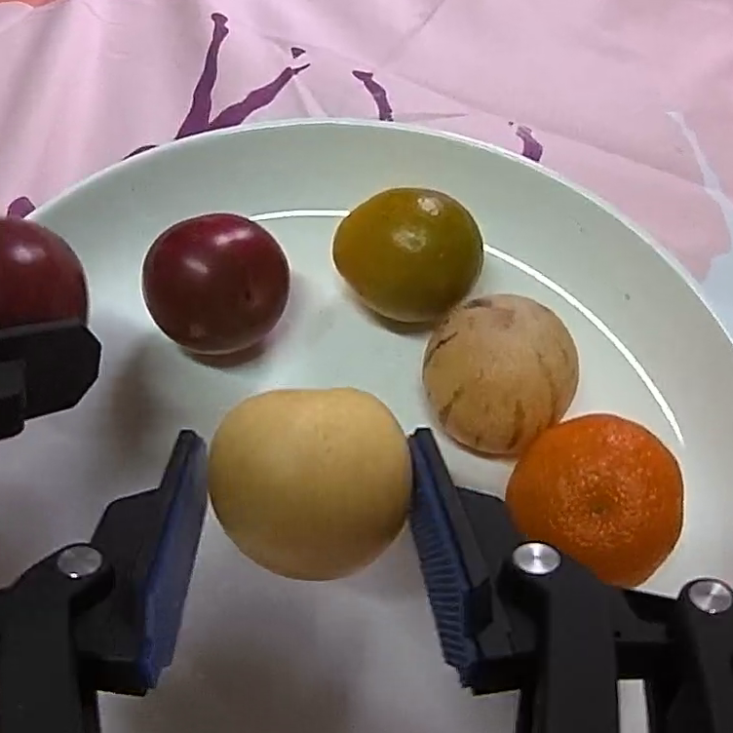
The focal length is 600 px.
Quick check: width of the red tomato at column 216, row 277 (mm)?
40 mm

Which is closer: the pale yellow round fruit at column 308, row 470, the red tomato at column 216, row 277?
The pale yellow round fruit

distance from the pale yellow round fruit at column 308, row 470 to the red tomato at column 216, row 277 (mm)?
69 mm

